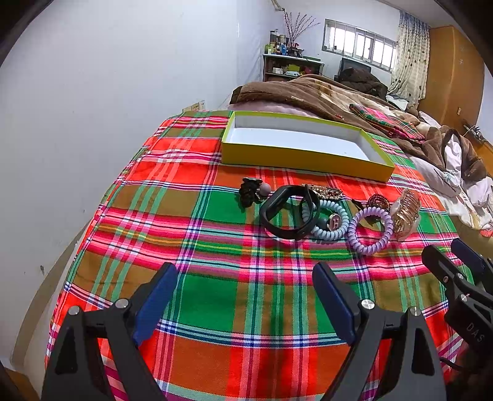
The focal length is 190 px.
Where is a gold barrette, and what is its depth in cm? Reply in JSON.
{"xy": [323, 191], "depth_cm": 21.8}
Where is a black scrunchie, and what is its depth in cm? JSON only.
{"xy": [250, 191], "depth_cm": 20.6}
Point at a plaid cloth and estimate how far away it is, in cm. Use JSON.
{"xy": [215, 302], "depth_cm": 13.4}
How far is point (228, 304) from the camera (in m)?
0.133
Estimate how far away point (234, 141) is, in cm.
30.9
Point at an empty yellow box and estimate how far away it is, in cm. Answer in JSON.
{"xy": [303, 159], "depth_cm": 24.2}
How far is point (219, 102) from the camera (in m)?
1.410
